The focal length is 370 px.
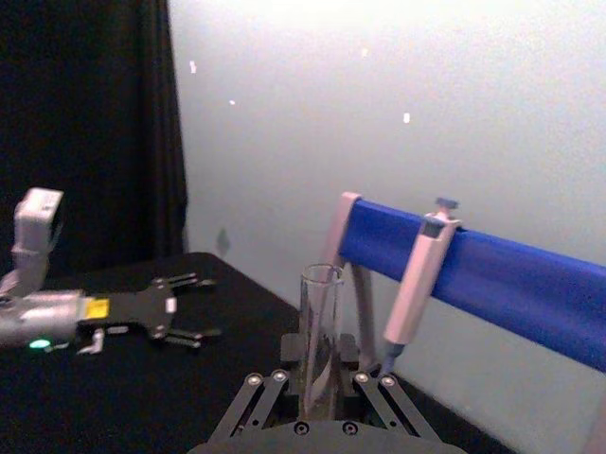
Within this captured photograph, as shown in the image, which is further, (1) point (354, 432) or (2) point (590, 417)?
(2) point (590, 417)

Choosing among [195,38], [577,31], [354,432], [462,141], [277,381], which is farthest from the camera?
[195,38]

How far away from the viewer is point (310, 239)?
66.6 centimetres

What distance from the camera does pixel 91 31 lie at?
83.8 centimetres

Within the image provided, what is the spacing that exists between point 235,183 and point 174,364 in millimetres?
415

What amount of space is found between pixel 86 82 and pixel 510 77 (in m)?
0.874

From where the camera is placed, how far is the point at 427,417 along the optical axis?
0.468m

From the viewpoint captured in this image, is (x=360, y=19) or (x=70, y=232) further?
(x=70, y=232)

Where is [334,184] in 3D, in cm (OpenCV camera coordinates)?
(5.4, -6.8, 59.8)

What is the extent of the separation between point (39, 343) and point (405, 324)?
36.8cm

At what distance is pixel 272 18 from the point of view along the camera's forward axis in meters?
0.645

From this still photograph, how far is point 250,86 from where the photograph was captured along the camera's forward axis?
72.5 centimetres

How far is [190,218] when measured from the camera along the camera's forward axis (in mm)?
1035

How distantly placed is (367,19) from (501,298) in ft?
1.305

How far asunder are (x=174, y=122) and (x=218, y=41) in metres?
0.269

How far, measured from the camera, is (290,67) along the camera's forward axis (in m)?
0.629

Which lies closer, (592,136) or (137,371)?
(592,136)

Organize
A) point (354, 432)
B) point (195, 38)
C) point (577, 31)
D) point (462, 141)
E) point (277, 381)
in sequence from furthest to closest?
point (195, 38), point (462, 141), point (577, 31), point (277, 381), point (354, 432)

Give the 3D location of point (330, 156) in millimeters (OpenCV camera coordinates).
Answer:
(48, -112, 592)

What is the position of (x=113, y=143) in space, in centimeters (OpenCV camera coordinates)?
(-46.6, -20.9, 92.0)

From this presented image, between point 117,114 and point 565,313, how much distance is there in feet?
3.194

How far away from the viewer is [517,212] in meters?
0.396

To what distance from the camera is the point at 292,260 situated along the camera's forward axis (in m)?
0.714
